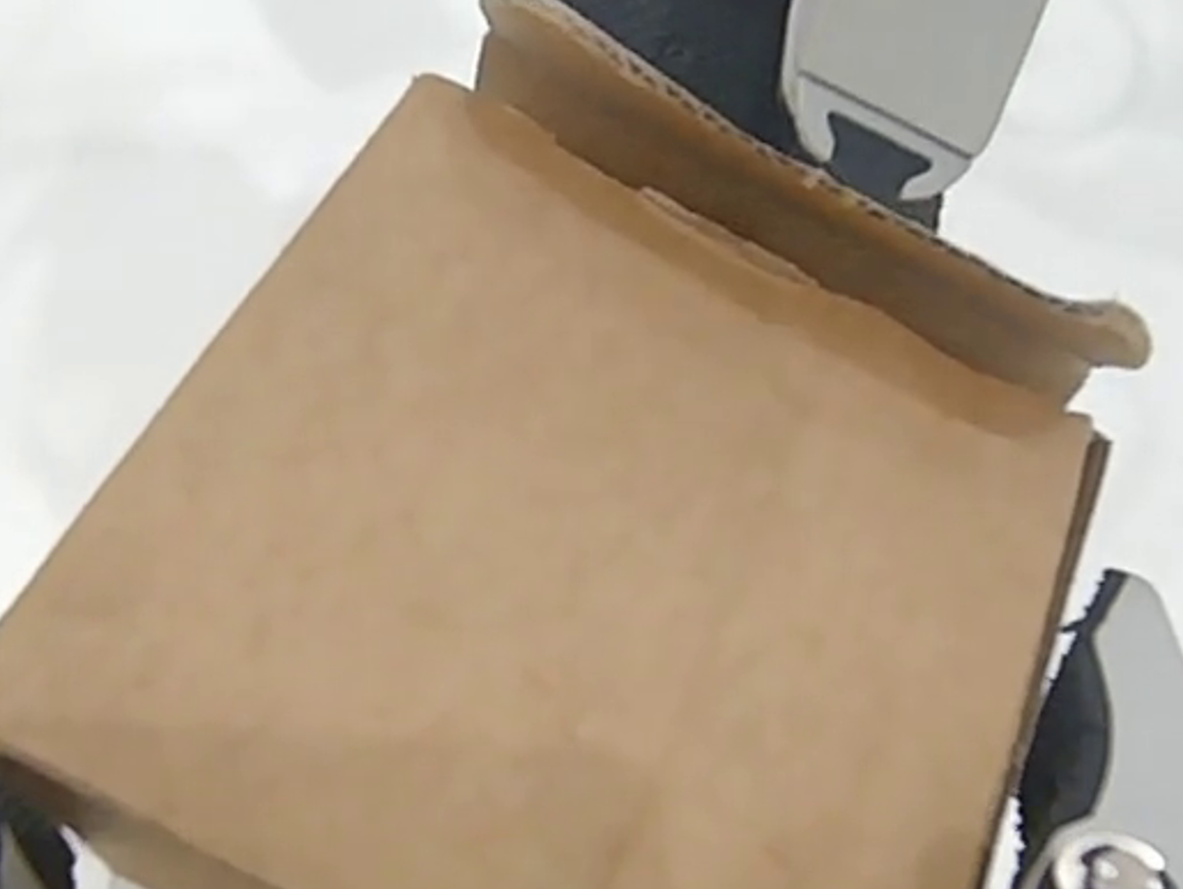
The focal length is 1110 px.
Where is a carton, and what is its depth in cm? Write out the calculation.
Location: (601, 496)
Opposite edges: (196, 364), (1011, 797)
Size in pixels = √((1011 − 196)² + (797 − 364)²) = 923 px
Real size ≈ 8.2 cm
Distance from the camera = focal length × real size / size in pixels = 1110 × 8.2 / 923 = 9.9 cm
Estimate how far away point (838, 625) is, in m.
0.098
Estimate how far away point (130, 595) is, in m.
0.088
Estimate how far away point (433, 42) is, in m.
0.229
